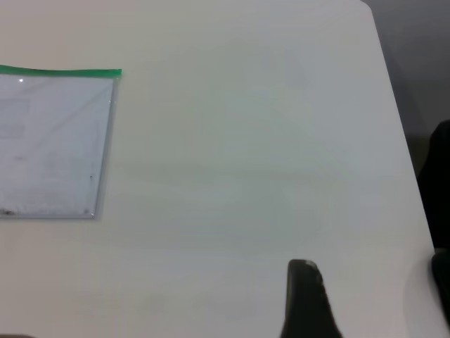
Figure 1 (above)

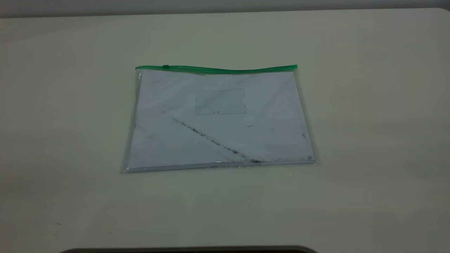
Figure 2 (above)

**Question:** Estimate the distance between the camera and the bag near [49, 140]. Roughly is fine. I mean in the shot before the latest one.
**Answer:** 55cm

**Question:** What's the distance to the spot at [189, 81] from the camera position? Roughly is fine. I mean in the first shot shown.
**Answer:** 62cm

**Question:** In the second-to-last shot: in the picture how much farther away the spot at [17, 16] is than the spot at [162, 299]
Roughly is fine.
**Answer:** 21cm

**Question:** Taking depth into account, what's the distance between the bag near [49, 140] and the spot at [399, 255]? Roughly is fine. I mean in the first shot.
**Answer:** 45cm

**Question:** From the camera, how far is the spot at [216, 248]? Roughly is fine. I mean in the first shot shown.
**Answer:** 49cm

